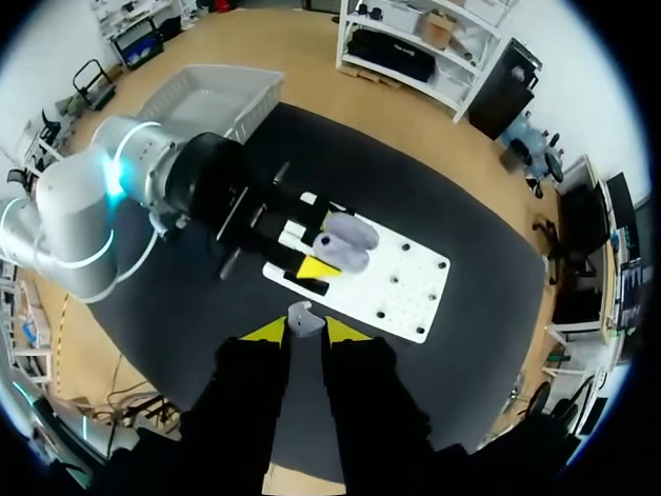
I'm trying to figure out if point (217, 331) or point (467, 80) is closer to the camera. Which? Point (217, 331).
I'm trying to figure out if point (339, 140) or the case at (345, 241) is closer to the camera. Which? The case at (345, 241).
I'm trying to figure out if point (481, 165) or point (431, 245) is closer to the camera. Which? Point (431, 245).
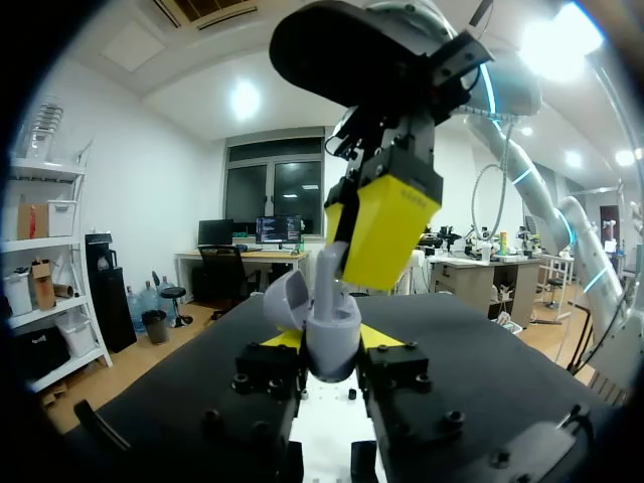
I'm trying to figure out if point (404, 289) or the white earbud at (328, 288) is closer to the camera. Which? The white earbud at (328, 288).
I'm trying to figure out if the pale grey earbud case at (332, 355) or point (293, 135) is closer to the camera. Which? The pale grey earbud case at (332, 355).
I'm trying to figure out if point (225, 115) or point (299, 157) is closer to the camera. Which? Point (225, 115).
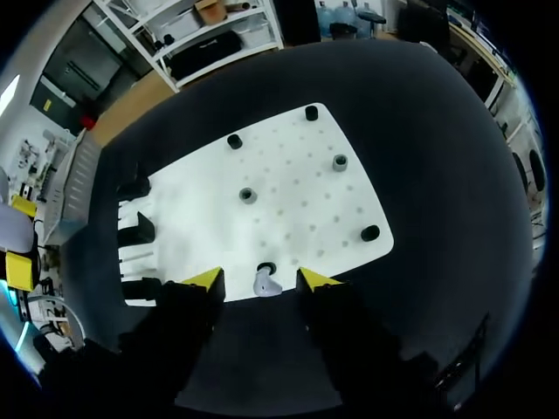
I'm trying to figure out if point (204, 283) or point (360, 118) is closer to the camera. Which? Point (204, 283).
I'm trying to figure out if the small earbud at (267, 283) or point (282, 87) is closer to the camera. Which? The small earbud at (267, 283).
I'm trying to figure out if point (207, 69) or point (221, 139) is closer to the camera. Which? Point (221, 139).
